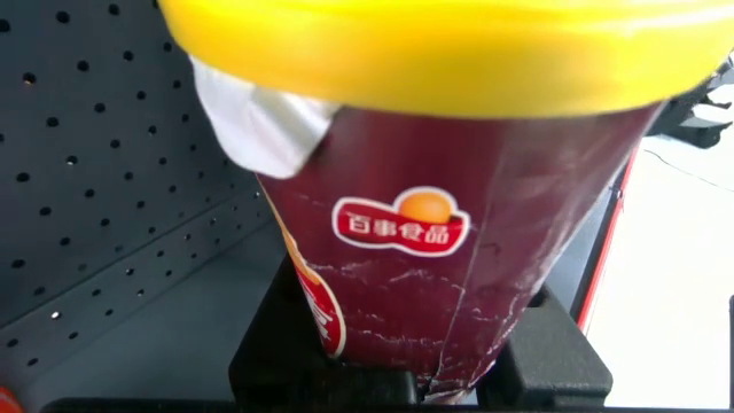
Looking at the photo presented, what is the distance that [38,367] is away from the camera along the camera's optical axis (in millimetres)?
247

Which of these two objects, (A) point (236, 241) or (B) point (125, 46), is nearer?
(B) point (125, 46)

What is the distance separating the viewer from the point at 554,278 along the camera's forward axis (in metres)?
0.370

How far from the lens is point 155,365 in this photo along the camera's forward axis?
10.43 inches

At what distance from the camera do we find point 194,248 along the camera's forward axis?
31.9 centimetres

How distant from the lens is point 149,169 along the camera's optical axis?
0.258m

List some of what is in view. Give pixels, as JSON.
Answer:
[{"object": "can", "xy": [460, 252]}]

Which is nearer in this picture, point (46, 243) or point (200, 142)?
point (46, 243)

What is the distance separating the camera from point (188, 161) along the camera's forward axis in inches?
11.06

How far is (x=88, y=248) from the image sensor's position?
0.246m

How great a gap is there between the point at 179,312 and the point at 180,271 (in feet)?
0.115

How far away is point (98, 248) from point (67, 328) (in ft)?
0.198

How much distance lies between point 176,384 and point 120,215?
123mm

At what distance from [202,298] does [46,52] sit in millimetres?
200

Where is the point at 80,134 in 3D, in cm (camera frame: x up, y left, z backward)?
(4.4, 16.5, -21.3)

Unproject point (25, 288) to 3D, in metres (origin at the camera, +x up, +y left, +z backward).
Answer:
(-0.046, 0.206, -0.224)

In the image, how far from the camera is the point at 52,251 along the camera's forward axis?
0.746 ft

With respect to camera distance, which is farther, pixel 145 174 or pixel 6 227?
pixel 145 174
